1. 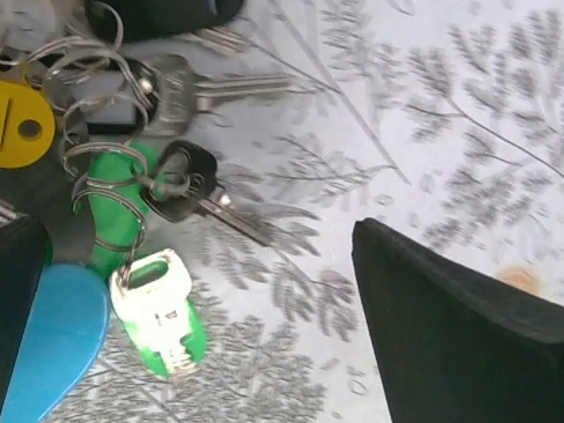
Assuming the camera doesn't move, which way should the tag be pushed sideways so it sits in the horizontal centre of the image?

right

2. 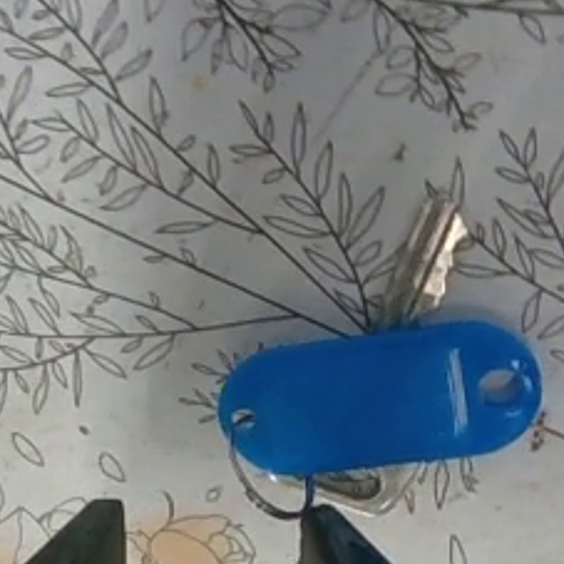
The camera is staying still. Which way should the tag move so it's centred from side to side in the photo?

left

